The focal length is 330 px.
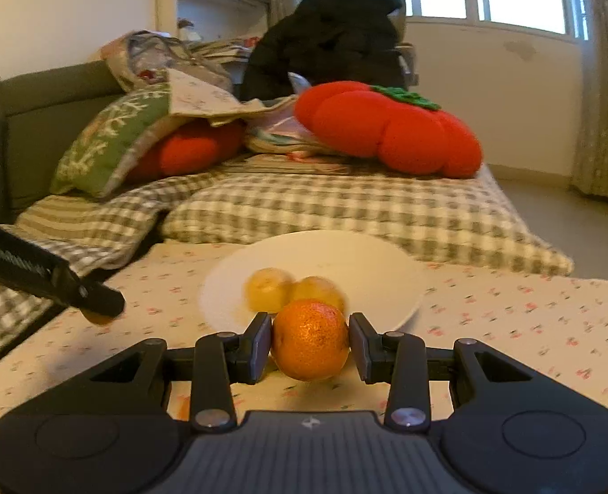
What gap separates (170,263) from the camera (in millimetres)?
452

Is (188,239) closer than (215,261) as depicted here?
No

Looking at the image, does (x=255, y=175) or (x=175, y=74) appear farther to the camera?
(x=175, y=74)

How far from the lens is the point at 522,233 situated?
368mm

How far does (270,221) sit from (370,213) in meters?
0.14

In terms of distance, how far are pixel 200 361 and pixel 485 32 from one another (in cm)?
244.3

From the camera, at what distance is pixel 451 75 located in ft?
6.09

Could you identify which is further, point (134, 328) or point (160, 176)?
point (160, 176)

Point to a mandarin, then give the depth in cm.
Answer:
[310, 338], 12.9 cm

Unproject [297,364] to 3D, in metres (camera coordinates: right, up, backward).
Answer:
(-0.003, -0.048, -0.129)

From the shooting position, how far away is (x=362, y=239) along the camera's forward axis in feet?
1.25

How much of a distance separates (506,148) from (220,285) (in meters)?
2.28

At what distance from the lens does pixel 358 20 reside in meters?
1.08

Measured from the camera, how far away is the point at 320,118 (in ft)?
1.72

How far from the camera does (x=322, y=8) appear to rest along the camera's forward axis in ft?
3.70

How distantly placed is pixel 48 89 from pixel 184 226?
77.6 cm

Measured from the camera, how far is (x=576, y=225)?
130.3 cm

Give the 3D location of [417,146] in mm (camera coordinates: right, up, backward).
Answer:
(175, 155, -476)
